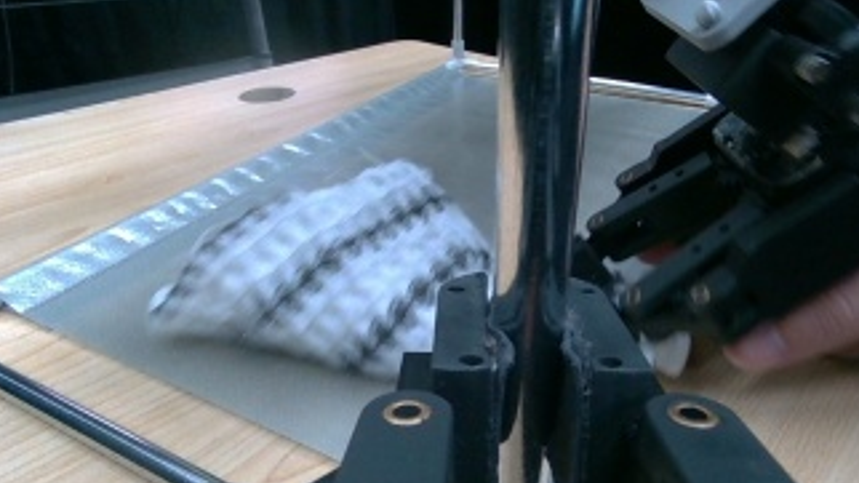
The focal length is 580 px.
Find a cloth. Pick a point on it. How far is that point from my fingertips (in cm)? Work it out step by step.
Where the fingertips would meet: at (509, 329), depth ~ 11.4 cm
Cloth: at (308, 284), depth ~ 21.6 cm
Forward = object depth - fingertip depth = 21.6 - 11.4 = 10.2 cm
Right of the fingertips ~ -6.6 cm
Down from the fingertips ~ -1.0 cm
Straight-line distance = sqrt(forward**2 + right**2 + down**2) = sqrt(10.2**2 + (-6.6)**2 + (-1.0)**2) = 12.2 cm
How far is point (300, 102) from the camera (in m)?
0.511
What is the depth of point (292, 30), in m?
2.017
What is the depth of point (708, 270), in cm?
16.9
